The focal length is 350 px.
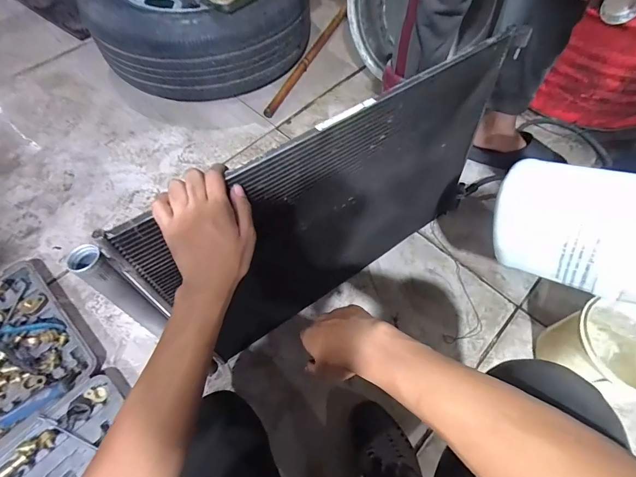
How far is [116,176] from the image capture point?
3.167 ft

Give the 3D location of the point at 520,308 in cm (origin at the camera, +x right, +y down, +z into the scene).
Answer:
(46.4, 16.0, 80.5)

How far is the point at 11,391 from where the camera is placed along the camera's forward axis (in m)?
0.669

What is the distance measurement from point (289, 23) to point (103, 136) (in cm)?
66.1

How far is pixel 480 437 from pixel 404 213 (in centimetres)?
55.5

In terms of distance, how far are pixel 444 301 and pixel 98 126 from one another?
1.138 meters

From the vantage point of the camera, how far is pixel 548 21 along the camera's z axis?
727 mm

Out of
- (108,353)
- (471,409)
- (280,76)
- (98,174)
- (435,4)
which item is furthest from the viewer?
(280,76)

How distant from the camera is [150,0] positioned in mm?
1144

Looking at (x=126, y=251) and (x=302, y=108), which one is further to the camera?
(x=302, y=108)

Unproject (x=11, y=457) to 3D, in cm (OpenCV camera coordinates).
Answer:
(-54.0, 38.6, 61.9)

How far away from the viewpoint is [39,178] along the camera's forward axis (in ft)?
3.133

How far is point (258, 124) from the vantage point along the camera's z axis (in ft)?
3.520

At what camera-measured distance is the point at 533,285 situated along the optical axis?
0.833 meters

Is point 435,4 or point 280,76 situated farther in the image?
point 280,76

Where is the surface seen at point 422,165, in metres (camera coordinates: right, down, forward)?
(0.198, -0.138, 0.667)

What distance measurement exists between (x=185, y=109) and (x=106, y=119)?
0.831 feet

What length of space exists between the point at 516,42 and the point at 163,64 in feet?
2.966

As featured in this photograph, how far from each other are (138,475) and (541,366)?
0.363 meters

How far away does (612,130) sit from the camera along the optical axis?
1005 mm

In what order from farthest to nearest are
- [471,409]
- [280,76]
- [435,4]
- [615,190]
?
[280,76] → [435,4] → [615,190] → [471,409]

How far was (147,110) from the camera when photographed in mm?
1146

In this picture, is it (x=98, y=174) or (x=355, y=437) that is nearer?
(x=355, y=437)
